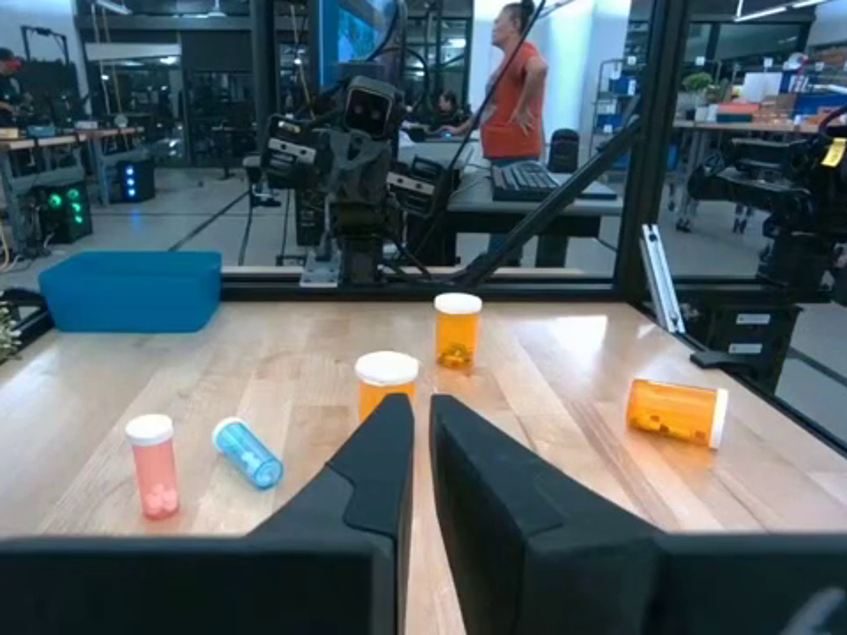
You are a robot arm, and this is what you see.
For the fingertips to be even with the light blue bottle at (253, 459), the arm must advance 23.5 cm.
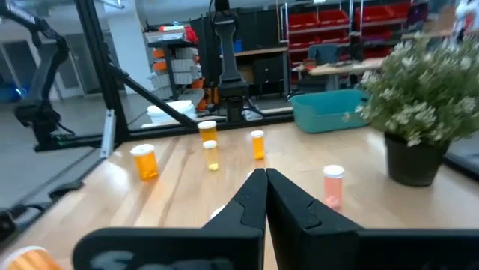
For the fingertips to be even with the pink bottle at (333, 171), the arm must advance 20.4 cm.
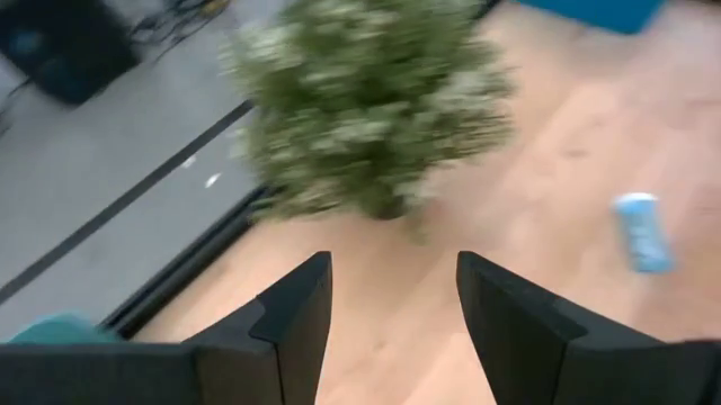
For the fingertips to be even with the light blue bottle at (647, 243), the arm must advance 16.2 cm.
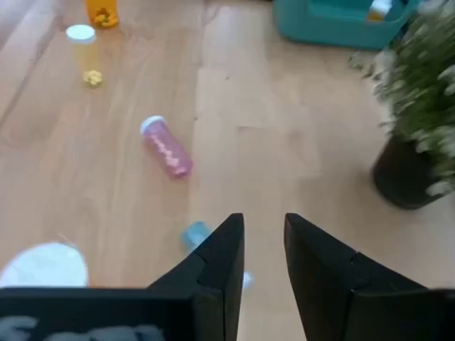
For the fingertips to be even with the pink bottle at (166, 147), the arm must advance 19.6 cm.
